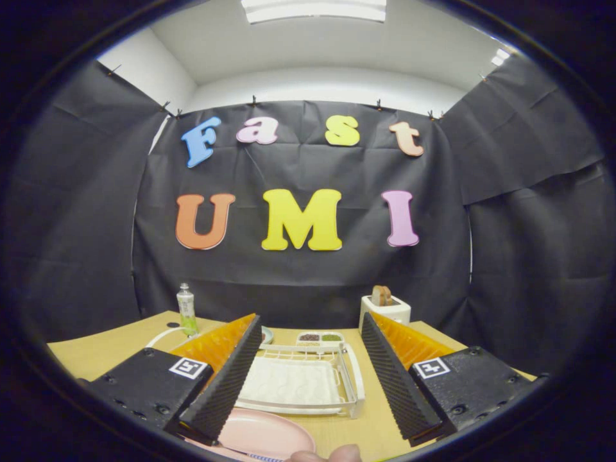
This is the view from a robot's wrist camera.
how far is the green bottle at (187, 310) from the white toaster at (384, 309) in real life
(in mm) Reply in plain English.
A string stretched from the white toaster at (384, 309) to the green bottle at (187, 310) would measure 590 millimeters.
camera to the white toaster at (384, 309) distance pls
(in mm) Reply in plain English.
The camera sees the white toaster at (384, 309) at a depth of 501 millimeters.
Do you think the surface at (194, 280) or the green bottle at (187, 310) is closer to the camera? Reply in plain English.
Comparing the surface at (194, 280) and the green bottle at (187, 310), the smaller distance from the camera belongs to the green bottle at (187, 310).
The surface at (191, 305) — depth? (in mm) Reply in plain English.
From the viewpoint of this photo, the surface at (191, 305) is 531 millimeters away.
For this image, determine the depth of the surface at (208, 282). (in mm) Reply in plain English.
The camera depth at the surface at (208, 282) is 756 millimeters.
Order the surface at (200, 353) and the surface at (459, 150) by distance to the camera: which is closest? Reply in plain English.
When the surface at (200, 353) and the surface at (459, 150) are compared by distance to the camera, the closer is the surface at (200, 353).
